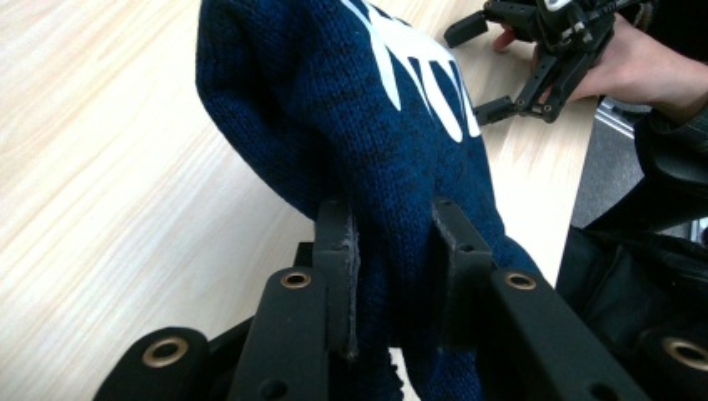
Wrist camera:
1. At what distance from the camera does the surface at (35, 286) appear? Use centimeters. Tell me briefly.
The surface at (35, 286) is at a depth of 23.2 centimeters.
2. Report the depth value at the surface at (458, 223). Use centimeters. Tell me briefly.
From the lens, the surface at (458, 223) is about 8.8 centimeters away.
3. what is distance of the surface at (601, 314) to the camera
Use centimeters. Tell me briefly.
Looking through the camera, the surface at (601, 314) is about 37.4 centimeters away.
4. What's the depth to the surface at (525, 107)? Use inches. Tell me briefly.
From the viewpoint of this photo, the surface at (525, 107) is 11.8 inches away.
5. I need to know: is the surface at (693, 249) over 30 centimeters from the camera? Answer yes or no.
Yes
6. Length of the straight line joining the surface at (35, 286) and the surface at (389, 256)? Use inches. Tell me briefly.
Measured point to point, the surface at (35, 286) and the surface at (389, 256) are 10.3 inches apart.
